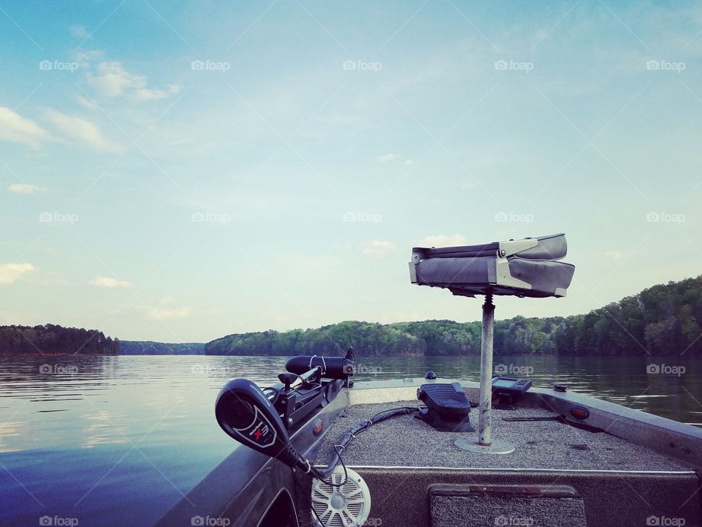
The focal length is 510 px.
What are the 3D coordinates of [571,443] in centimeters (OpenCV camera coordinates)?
(122, 100, 283)

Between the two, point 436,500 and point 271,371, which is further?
point 271,371

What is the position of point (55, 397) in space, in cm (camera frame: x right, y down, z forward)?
(-1517, 688, 2595)

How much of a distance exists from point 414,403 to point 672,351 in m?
59.8

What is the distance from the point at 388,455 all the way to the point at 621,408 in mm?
1830

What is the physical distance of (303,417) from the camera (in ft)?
9.49

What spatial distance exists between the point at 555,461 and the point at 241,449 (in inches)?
57.9

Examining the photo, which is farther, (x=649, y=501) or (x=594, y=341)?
(x=594, y=341)

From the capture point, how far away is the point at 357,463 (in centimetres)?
233

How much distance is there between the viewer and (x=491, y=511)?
211 centimetres

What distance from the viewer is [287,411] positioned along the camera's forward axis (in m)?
2.48

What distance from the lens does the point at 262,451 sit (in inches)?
67.3

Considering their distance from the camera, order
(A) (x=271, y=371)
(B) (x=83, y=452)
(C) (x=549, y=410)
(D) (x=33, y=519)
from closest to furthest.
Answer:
(C) (x=549, y=410) < (D) (x=33, y=519) < (B) (x=83, y=452) < (A) (x=271, y=371)

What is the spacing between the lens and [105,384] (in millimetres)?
34185

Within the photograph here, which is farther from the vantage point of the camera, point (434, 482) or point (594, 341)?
point (594, 341)

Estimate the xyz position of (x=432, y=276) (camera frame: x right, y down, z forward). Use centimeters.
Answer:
(44, 7, 273)

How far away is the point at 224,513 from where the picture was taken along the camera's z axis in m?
1.55

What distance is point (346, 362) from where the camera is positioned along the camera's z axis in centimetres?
356

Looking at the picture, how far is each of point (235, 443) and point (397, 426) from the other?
1304 cm

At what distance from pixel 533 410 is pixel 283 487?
271 centimetres

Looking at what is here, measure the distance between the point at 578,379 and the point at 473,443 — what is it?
28.2 meters

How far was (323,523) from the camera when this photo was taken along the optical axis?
6.91ft

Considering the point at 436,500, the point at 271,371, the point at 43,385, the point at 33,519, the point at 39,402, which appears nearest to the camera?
the point at 436,500
